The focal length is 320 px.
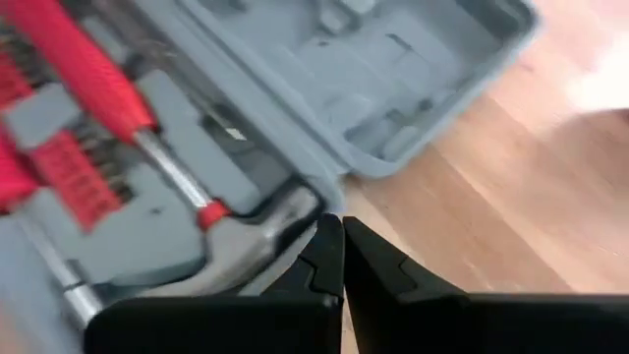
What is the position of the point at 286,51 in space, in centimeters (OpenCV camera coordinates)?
(-1.5, -6.8, 17.0)

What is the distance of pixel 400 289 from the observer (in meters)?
0.06

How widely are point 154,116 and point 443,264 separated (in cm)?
14.7

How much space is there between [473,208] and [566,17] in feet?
0.43

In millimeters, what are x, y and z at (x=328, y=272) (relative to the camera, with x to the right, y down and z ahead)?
(3, 20, 66)

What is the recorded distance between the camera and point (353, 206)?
15.2 cm

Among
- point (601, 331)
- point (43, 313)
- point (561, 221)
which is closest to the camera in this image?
point (601, 331)

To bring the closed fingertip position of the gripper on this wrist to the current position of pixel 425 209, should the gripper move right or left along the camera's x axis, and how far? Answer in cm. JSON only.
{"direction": "right", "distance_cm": 4.2}

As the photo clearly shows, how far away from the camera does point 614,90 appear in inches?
6.64

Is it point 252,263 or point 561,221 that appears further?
point 561,221

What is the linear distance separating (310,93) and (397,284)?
0.12 meters

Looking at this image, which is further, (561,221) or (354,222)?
(561,221)

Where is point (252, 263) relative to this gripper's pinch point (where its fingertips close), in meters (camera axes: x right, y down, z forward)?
(-0.035, 0.014, 0.013)

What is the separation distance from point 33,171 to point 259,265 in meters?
0.11

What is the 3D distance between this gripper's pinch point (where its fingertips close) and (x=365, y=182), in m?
0.05

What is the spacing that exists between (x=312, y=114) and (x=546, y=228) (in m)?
0.12

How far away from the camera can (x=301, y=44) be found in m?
0.17

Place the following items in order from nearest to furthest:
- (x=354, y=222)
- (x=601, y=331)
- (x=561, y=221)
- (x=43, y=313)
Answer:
(x=601, y=331) < (x=354, y=222) < (x=43, y=313) < (x=561, y=221)

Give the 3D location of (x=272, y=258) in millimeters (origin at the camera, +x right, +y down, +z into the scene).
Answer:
(-17, 31, 124)

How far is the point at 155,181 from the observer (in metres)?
0.13

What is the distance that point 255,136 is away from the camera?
0.458 feet

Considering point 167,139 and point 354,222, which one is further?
point 167,139

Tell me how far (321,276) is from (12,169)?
5.95 inches

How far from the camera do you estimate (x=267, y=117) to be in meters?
0.14

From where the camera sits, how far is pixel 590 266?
14.4cm

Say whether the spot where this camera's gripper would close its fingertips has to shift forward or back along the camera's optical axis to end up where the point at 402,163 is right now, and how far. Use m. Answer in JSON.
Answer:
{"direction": "forward", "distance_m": 0.030}

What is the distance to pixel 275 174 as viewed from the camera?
0.14m
